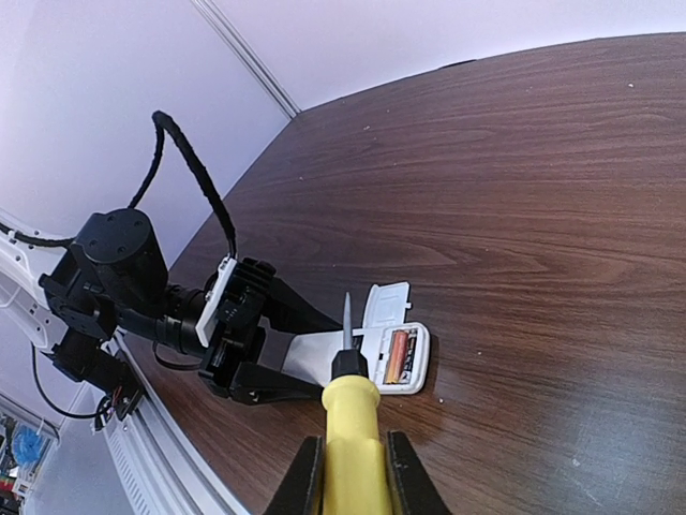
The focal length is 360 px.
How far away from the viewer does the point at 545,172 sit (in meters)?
0.305

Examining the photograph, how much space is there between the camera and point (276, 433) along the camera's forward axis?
0.287 m

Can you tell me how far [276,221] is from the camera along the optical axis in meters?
0.552

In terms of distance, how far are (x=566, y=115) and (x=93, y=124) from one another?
84.0cm

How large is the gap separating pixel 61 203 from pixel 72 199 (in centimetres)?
2.6

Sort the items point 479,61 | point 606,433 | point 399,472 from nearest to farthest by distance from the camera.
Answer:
1. point 399,472
2. point 606,433
3. point 479,61

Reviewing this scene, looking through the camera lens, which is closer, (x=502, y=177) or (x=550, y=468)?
(x=550, y=468)

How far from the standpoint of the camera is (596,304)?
8.08 inches

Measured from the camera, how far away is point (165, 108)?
72.0 centimetres

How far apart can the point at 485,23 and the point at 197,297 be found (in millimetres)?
607

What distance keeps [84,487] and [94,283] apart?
0.420m

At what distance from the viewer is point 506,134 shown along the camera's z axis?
0.373 metres

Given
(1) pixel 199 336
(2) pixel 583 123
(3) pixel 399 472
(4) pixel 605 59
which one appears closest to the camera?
(3) pixel 399 472

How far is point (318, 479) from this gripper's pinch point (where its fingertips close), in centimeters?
2.5

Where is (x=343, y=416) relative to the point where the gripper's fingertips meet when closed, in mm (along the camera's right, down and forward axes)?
(-3, -9, 5)

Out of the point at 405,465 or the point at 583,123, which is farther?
the point at 583,123

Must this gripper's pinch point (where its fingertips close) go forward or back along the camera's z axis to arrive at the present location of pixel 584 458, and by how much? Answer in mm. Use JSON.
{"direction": "forward", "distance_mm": 60}

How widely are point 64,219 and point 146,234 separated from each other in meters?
0.561

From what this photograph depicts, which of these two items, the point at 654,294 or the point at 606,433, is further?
the point at 654,294

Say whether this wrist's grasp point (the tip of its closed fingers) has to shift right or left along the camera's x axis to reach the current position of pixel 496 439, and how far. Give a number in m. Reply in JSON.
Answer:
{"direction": "right", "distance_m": 0.090}

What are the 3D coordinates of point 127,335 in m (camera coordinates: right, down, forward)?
(-0.450, 0.163, 0.636)

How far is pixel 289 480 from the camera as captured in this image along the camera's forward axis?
0.223 feet

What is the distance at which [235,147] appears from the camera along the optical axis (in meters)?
0.859

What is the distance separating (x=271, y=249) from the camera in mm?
499

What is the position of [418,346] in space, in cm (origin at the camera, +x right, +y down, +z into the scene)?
(5.2, 6.6, 25.7)

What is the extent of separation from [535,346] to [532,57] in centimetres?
46.5

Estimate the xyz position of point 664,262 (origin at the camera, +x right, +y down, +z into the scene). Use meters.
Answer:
(0.220, 0.005, 0.187)
